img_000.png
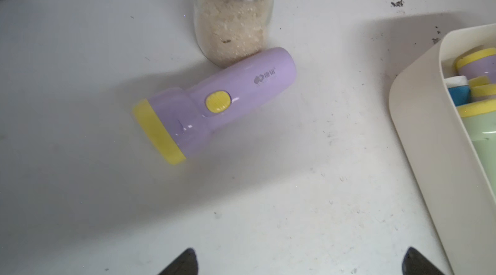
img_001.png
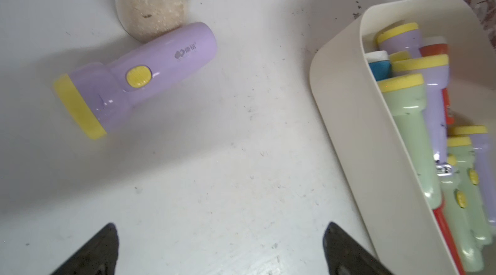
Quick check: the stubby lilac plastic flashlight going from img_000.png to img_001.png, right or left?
left
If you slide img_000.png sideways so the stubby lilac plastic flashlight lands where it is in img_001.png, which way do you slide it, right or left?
left
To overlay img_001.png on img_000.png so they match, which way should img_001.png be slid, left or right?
right
